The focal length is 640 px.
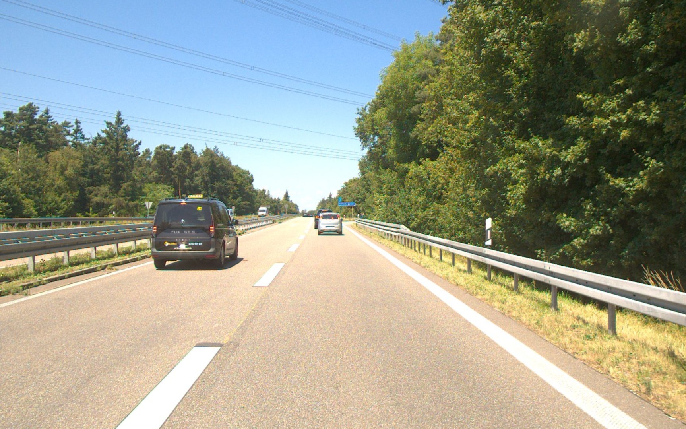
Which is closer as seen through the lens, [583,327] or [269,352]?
[269,352]

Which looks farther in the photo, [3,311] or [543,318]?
[3,311]

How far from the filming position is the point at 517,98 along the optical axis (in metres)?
14.5

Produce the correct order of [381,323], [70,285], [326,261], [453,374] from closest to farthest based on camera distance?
[453,374] < [381,323] < [70,285] < [326,261]

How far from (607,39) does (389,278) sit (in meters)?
7.52

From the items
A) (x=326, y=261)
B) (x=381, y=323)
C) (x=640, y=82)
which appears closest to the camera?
(x=381, y=323)

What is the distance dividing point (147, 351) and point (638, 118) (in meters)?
7.97

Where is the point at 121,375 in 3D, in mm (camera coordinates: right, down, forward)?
(-2138, 1482, 6195)

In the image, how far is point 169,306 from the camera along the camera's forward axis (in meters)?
10.8

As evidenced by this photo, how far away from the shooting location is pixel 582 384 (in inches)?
233

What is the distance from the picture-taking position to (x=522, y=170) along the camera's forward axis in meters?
12.8

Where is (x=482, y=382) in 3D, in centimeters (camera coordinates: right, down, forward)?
(129, 148, 594)

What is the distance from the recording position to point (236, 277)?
1590 cm

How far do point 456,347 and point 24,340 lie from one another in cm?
522

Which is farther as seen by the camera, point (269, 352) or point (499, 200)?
point (499, 200)

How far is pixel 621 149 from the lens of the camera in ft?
35.9

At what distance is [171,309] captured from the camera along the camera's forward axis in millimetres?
10522

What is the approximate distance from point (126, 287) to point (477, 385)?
9894 millimetres

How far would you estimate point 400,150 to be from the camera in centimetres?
4812

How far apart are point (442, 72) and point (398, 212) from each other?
12.0m

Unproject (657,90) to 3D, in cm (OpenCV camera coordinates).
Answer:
(457, -171, 931)

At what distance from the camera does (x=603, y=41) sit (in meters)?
10.6

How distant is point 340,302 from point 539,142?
4.87 meters
